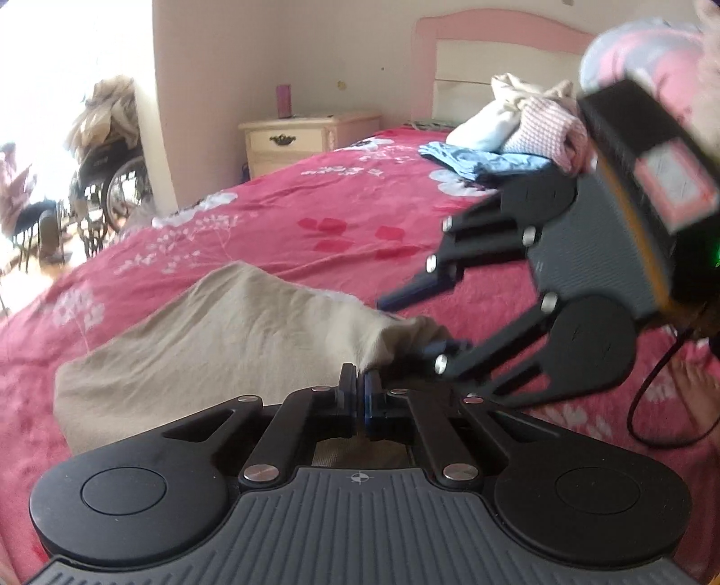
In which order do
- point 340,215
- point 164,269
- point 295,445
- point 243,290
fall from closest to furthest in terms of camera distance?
point 295,445 → point 243,290 → point 164,269 → point 340,215

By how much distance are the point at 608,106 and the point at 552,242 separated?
6.8 cm

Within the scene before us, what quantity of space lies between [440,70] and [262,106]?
91.0cm

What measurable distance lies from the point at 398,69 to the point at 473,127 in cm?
77.9

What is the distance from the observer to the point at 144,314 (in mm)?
308

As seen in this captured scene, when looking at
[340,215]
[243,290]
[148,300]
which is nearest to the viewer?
[243,290]

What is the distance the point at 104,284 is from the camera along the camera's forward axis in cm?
35.8

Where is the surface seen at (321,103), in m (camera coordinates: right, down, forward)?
(-0.201, -1.038, 1.536)

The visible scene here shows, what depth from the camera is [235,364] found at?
211 mm

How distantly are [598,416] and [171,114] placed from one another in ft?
5.44

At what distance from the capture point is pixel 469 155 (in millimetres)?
713

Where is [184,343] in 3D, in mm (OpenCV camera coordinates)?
(-127, 27, 224)

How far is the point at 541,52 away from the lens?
0.88 meters

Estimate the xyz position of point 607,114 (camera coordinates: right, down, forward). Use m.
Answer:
(0.094, -0.073, 0.090)

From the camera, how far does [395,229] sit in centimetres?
46.4

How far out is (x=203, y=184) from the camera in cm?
142.5

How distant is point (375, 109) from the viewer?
1.42 m

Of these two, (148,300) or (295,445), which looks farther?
(148,300)

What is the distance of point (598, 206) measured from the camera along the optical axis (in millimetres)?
122

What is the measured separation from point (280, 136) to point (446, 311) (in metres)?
1.29

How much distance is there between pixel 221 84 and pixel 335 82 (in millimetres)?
561

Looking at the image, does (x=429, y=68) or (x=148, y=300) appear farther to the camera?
(x=429, y=68)

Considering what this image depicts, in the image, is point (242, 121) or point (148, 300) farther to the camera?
point (242, 121)
